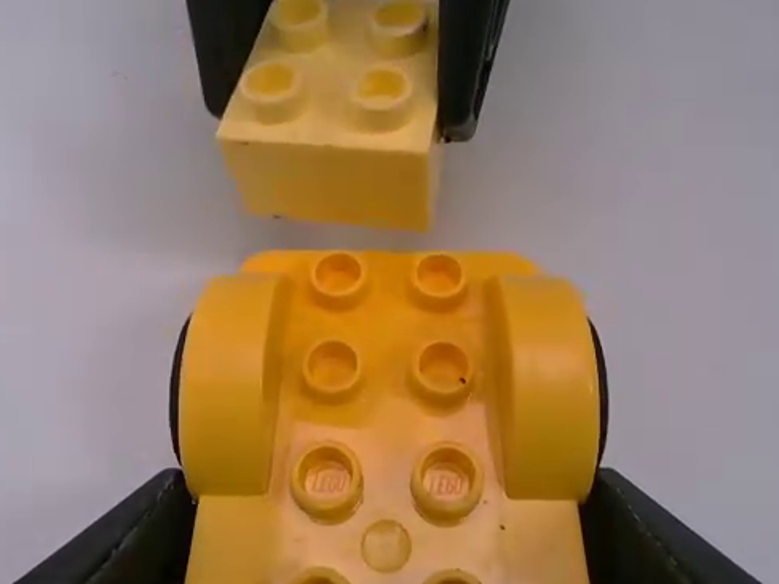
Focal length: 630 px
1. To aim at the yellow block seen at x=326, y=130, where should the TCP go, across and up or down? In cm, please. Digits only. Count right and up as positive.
[-0.8, 5.2]
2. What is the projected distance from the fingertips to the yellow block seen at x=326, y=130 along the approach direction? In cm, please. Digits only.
2.5
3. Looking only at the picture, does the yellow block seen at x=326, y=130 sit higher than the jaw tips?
yes
